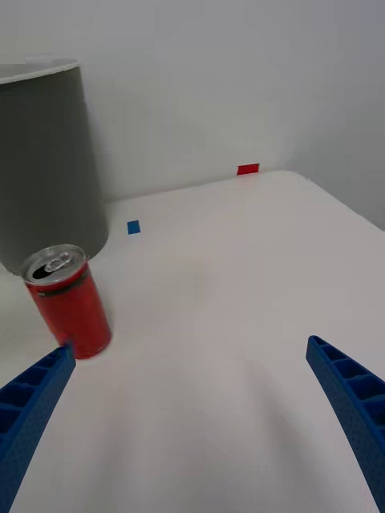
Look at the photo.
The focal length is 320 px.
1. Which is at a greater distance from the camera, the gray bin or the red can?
gray bin
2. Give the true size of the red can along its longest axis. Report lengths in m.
0.112
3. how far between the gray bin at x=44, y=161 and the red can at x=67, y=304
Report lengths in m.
0.170
